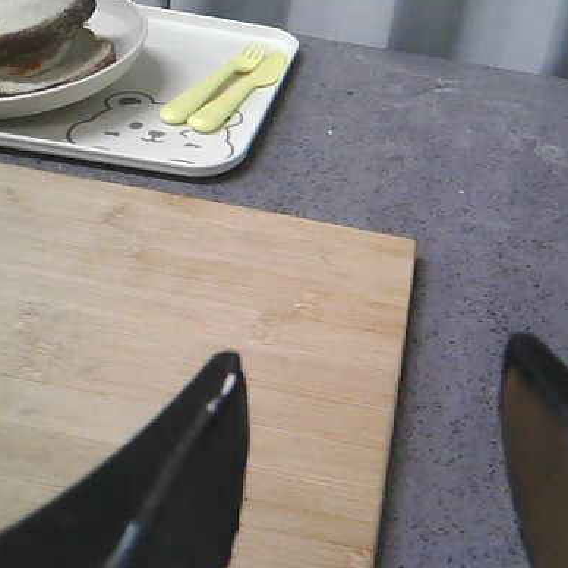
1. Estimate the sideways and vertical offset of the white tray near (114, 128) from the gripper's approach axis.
18.5 cm left, 6.3 cm down
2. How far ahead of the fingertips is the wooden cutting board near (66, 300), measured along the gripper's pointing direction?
21.4 cm
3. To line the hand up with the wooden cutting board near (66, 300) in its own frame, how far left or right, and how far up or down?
15.0 cm left, 9.9 cm down
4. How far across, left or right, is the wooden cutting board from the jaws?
15.0 cm left
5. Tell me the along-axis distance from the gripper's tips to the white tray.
40.3 cm
